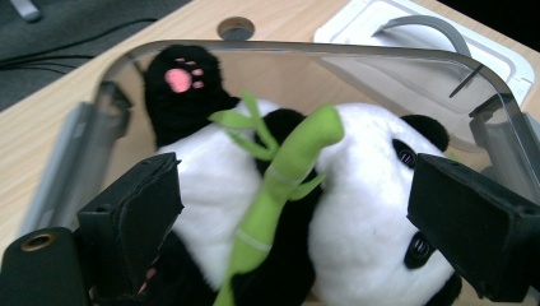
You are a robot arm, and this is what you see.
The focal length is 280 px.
### How far are the green bamboo stalk @ (x=287, y=172) and the spot at (x=124, y=114) from each other?
approximately 0.11 m

### How far are the panda @ (x=375, y=230) and the spot at (x=387, y=33) from each other?
approximately 0.31 m

### How far are the spot at (x=278, y=260) and the spot at (x=69, y=175) from each other?
approximately 0.12 m

